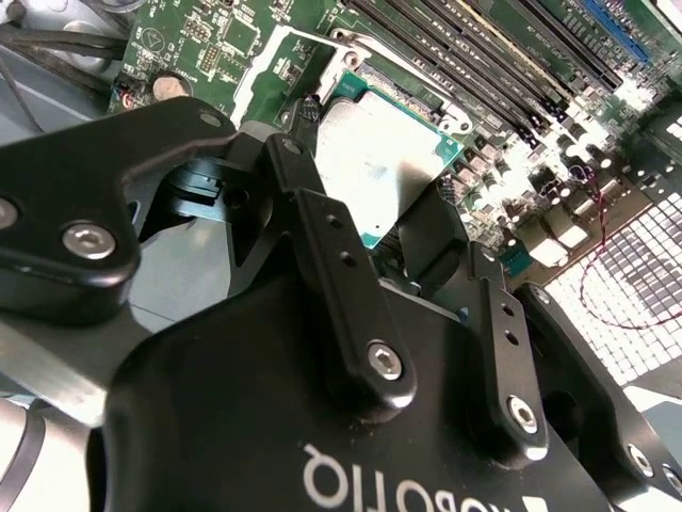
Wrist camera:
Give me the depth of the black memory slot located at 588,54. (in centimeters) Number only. 23.0
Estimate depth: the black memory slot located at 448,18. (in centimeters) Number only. 21.9
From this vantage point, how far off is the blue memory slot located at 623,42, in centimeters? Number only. 22.4
